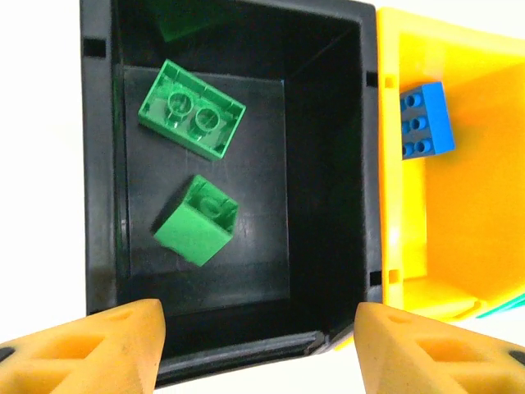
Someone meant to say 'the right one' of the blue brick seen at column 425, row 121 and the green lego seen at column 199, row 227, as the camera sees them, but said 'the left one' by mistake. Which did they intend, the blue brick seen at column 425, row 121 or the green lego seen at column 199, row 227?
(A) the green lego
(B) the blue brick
(B) the blue brick
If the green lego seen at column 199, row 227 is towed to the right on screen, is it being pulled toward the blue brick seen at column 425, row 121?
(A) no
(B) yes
(B) yes
